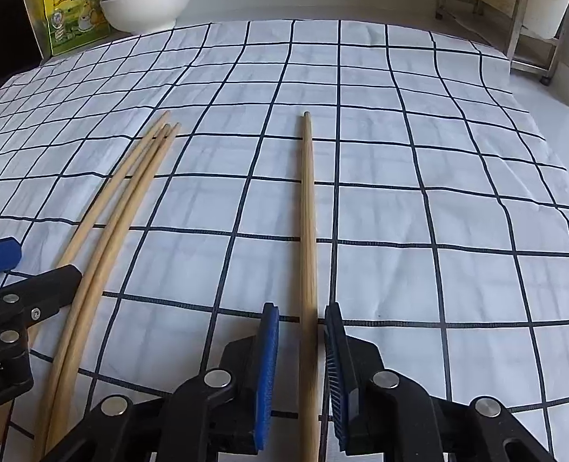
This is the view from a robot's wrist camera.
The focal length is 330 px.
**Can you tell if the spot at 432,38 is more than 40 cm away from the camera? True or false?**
false

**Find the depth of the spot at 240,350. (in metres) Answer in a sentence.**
The spot at 240,350 appears at a camera distance of 0.093 m.

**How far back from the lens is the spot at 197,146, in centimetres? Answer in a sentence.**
The distance from the camera to the spot at 197,146 is 19.9 cm.

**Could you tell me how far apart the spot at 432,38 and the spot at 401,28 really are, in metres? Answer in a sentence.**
Taking depth into account, the spot at 432,38 and the spot at 401,28 are 0.033 m apart.

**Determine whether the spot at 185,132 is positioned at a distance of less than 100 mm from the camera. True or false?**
false

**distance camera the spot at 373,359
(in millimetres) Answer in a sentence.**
The spot at 373,359 sits 87 mm from the camera.

